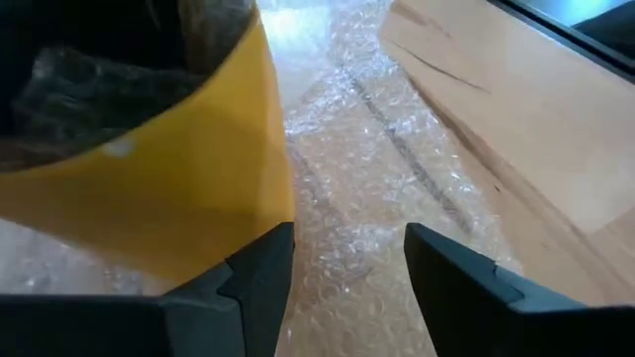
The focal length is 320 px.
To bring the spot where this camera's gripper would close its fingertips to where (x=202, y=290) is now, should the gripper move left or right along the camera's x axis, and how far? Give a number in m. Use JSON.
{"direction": "left", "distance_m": 0.033}

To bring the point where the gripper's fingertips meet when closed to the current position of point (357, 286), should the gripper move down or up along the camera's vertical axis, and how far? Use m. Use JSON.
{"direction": "down", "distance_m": 0.026}

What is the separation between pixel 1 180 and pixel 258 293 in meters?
0.056

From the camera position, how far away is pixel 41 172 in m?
0.063

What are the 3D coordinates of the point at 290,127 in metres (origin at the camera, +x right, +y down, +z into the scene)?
(-0.018, -0.033, 0.194)

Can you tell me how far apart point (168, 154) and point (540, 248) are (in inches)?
5.85

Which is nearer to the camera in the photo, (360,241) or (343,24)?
(360,241)

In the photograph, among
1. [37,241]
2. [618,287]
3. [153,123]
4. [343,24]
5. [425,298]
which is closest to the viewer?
[153,123]

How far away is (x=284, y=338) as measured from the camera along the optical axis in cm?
12.9

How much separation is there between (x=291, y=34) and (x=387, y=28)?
0.074 metres

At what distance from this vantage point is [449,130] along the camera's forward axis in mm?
179

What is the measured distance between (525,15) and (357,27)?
0.398 ft

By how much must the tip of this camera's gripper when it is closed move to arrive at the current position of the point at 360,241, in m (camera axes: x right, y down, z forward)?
(0.009, 0.009, 0.039)

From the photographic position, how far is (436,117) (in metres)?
0.185

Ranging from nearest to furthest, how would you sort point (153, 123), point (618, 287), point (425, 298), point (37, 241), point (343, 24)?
point (153, 123), point (425, 298), point (618, 287), point (37, 241), point (343, 24)

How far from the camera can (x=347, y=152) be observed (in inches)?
7.04

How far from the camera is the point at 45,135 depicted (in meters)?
0.068

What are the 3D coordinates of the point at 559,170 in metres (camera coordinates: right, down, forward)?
(0.118, -0.006, 0.157)

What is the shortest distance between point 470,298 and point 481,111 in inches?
5.78

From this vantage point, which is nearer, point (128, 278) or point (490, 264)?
point (490, 264)

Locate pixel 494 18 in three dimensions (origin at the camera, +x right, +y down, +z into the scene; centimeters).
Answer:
(12.8, -12.0, 23.3)

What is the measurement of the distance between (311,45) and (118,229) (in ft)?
0.653

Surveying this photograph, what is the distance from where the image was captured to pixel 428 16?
24.4 cm

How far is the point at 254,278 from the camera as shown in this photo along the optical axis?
66 millimetres

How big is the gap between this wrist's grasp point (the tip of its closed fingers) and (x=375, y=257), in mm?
40

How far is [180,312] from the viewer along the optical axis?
3.6cm

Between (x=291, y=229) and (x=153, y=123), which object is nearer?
(x=153, y=123)
